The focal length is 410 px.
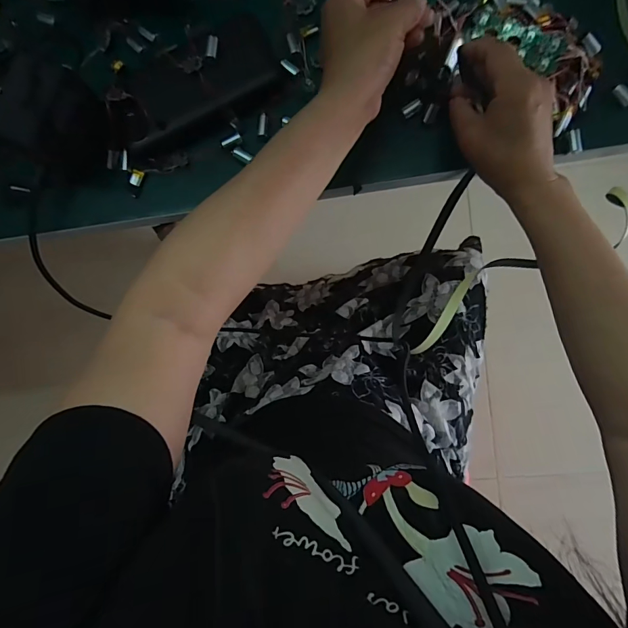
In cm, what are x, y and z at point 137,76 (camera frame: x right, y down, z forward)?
(-16.0, -21.5, 36.8)

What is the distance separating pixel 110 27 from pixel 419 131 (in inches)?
12.02

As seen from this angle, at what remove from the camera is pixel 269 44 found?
1.209ft

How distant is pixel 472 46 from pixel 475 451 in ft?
3.291

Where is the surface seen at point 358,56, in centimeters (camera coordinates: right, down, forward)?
(3.0, -17.4, 27.4)

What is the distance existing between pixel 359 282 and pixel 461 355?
0.835ft

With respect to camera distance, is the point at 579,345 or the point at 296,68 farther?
the point at 296,68

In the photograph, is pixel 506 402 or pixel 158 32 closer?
pixel 158 32

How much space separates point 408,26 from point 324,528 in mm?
325

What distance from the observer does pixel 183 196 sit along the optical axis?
0.392 metres

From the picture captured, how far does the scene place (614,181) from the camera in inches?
48.16

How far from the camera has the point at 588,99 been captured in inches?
13.70

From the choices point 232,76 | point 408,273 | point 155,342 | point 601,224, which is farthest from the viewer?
point 601,224

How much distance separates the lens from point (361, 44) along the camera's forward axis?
0.273 m

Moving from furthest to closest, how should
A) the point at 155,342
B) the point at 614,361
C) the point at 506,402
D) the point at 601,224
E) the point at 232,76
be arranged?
1. the point at 601,224
2. the point at 506,402
3. the point at 232,76
4. the point at 614,361
5. the point at 155,342

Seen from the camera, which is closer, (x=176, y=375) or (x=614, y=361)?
(x=176, y=375)

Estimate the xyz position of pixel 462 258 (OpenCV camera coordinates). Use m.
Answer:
(0.227, -0.085, 0.620)

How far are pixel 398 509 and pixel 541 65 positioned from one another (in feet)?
1.167

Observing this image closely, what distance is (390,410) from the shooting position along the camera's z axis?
0.452 metres

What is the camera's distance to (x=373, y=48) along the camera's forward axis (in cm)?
27.4

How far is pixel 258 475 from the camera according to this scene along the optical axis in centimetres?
22.0

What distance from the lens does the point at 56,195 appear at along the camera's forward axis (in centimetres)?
37.4

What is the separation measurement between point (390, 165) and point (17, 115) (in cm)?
31.5
